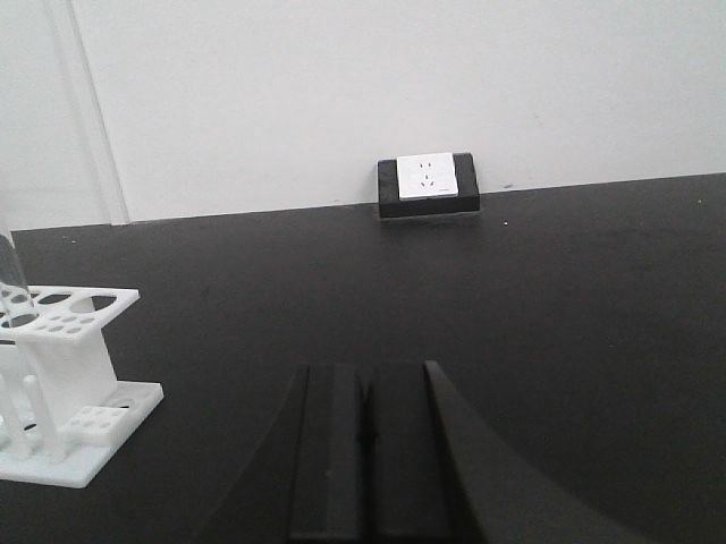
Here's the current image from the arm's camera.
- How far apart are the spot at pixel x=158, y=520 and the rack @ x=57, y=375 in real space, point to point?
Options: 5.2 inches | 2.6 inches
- 5.2 inches
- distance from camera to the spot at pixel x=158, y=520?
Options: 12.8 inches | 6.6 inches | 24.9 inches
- 12.8 inches
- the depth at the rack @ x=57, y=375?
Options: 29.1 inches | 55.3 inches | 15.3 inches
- 15.3 inches
